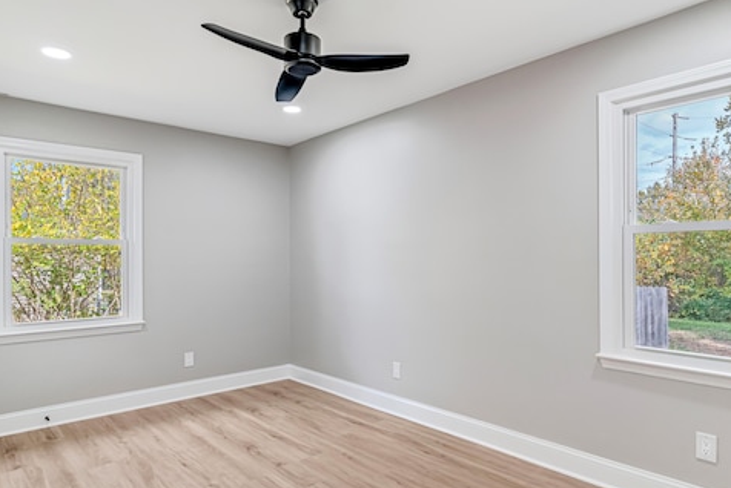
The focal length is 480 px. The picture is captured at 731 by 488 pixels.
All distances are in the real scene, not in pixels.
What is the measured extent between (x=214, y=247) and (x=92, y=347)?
1.37 m

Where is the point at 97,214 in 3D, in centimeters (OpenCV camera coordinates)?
(-230, -25, 413)

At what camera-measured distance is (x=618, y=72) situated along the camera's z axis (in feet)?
9.05

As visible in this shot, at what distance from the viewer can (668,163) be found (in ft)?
8.79

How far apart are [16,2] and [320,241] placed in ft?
9.89

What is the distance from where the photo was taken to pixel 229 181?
4.87m

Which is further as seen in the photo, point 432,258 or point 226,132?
point 226,132

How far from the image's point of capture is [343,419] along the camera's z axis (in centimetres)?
385

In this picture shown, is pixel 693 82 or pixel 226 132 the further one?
pixel 226 132

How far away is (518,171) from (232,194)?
2.87m

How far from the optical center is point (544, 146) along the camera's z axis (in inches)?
121

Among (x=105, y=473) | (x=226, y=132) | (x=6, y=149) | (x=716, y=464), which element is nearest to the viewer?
(x=716, y=464)

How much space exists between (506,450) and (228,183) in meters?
3.48

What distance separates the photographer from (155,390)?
426cm

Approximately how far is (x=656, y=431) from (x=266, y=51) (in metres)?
2.79

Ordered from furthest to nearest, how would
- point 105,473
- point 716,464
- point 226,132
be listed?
point 226,132
point 105,473
point 716,464

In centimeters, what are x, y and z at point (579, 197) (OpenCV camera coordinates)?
(126, -27, 289)

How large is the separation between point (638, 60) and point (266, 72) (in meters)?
2.21

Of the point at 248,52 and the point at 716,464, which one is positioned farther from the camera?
the point at 248,52

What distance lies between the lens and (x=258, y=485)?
2727 mm

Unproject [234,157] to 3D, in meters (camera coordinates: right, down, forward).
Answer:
(-1.33, -0.87, 4.92)

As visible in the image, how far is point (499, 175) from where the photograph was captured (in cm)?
331

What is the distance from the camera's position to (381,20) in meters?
2.63
